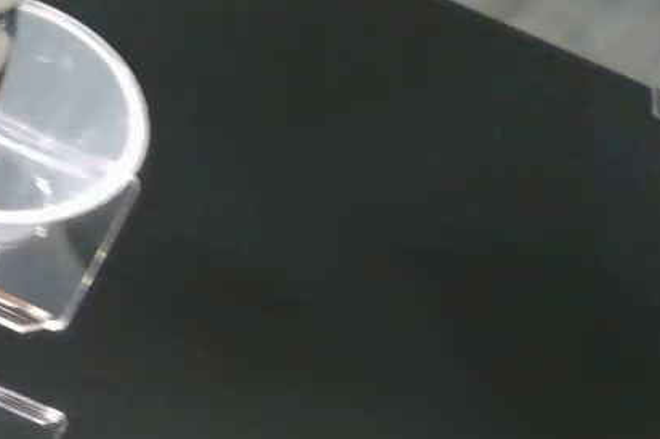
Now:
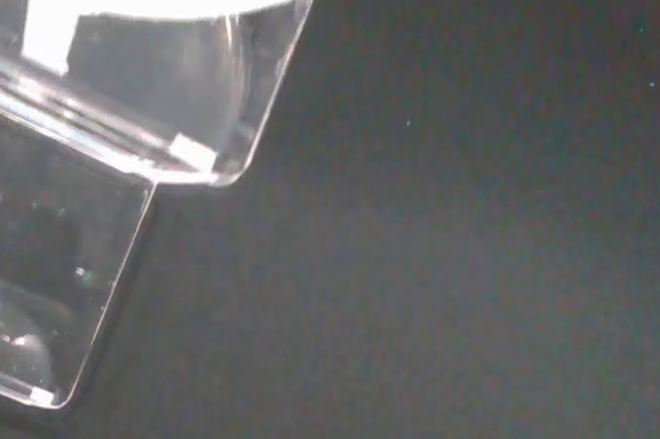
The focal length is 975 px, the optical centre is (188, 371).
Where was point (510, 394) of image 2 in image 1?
out of view
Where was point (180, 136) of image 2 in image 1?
[38, 309]
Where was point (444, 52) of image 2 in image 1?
[273, 351]
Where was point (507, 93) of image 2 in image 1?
[321, 378]
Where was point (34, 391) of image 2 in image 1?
out of view
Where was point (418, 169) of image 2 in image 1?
[258, 424]
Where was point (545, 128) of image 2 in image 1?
[351, 401]
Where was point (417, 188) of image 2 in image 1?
[257, 437]
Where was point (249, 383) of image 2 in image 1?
out of view
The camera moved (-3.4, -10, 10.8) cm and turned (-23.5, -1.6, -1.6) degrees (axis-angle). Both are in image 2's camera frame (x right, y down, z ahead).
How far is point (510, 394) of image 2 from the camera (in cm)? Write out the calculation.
Same point in image 1: out of view, so can't triangulate
Estimated depth ≈ 36.3 cm
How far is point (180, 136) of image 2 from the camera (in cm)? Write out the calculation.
Same point in image 1: (38, 309)
Lens distortion: small
Corrected for the turn = (38, 309) rotated by (23.5, 1.6, 1.6) degrees = (58, -132)
Parallax in y = -132 - 136 = -268 px
Pixels from centre = -132 - 371 = -503 px
Depth = (focal length * move down - pixels from centre * move ahead) / parallax = (975 * (-10) - (-503) * 10.8) / (-268) = (-9750 - (-5432.4)) / (-268) = -4317.6 / (-268) = 16.1 cm
